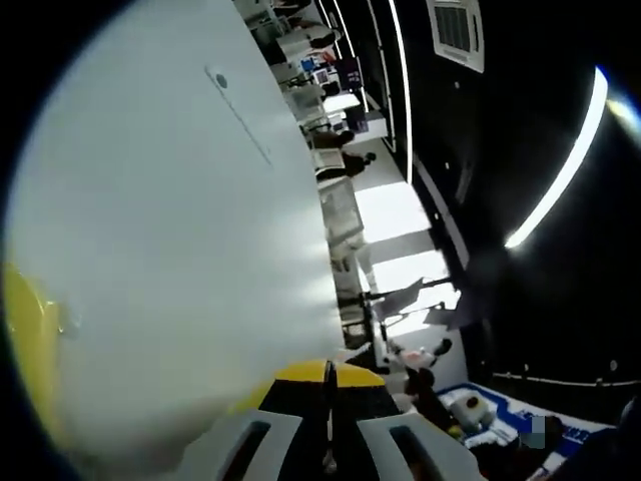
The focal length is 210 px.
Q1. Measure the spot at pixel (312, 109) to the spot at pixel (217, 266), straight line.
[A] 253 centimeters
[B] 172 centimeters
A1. A

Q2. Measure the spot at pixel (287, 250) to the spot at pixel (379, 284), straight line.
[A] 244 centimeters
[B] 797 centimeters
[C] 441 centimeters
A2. C

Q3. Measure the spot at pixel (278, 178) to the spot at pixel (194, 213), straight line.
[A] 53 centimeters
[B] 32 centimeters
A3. B

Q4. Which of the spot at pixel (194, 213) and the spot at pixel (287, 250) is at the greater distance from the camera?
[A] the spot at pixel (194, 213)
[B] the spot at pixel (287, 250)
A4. B

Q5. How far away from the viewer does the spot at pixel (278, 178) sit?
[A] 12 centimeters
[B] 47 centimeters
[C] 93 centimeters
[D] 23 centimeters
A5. B

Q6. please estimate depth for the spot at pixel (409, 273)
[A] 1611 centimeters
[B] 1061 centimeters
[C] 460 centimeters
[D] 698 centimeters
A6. C

